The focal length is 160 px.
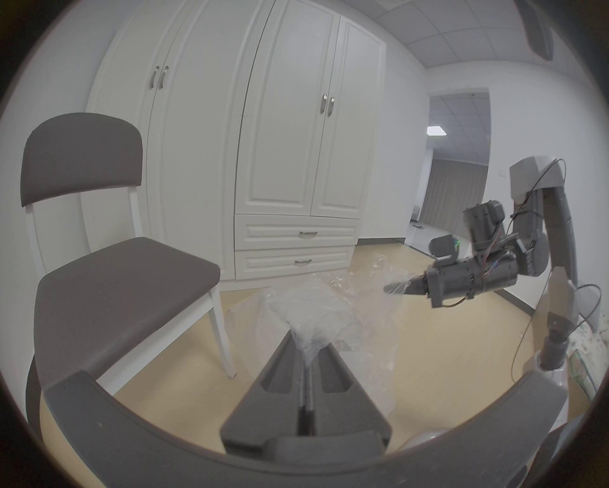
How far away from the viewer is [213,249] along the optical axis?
29.23 inches

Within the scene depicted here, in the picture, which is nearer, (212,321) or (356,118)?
(212,321)

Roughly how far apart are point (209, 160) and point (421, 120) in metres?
2.690

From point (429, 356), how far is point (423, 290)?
28.49 inches

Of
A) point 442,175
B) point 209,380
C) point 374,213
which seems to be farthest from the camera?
point 442,175

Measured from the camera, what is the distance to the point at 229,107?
52.4 cm

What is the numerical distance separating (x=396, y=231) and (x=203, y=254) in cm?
240.4

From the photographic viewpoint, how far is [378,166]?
64.35 inches

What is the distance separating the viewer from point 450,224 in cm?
466.6

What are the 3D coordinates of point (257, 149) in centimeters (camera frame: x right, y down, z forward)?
(-20.6, -42.3, 65.2)

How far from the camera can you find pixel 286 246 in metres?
0.901

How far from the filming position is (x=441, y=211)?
4.893 m

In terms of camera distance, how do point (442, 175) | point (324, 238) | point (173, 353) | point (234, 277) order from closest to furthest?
point (173, 353) < point (234, 277) < point (324, 238) < point (442, 175)

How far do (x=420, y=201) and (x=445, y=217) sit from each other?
45.11 inches

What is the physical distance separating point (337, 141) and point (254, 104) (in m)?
0.458

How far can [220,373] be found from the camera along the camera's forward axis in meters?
0.441

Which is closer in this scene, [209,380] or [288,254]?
[209,380]

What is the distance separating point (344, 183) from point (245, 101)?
2.184ft

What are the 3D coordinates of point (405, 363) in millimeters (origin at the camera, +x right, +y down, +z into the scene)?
(442, 516, 547)

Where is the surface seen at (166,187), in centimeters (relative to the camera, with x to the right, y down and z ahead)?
(-58.1, -24.1, 54.5)

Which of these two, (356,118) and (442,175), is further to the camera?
(442,175)

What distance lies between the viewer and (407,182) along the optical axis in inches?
76.37

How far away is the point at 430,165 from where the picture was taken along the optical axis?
4550 mm
